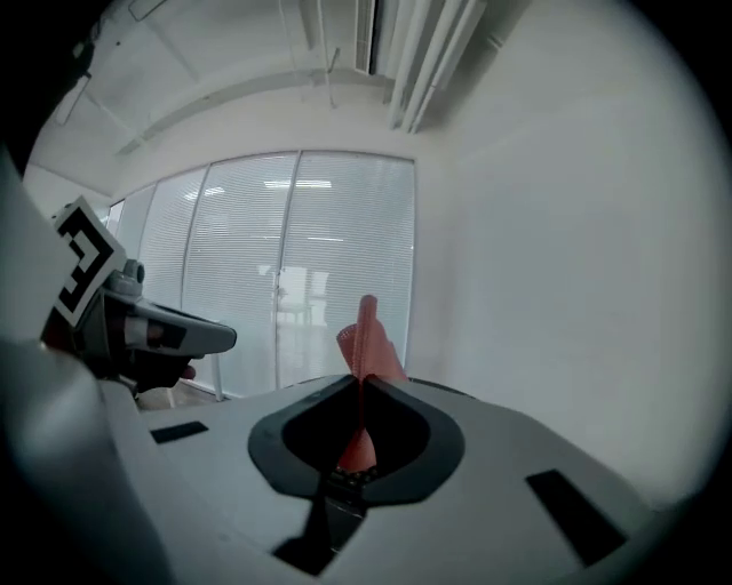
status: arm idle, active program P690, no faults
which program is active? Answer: P690
How far does the camera sit from the cloth at <366, 337> (feet)? Leave out the unit. Answer: 0.4
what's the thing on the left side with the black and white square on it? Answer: another gripper device with a marker tag
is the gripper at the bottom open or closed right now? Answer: closed, pinching something
Which one is deeper in the image, pixel <438, 137> or pixel <285, 395>? Answer: pixel <438, 137>
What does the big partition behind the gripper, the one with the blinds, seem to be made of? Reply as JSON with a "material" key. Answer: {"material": "glass"}
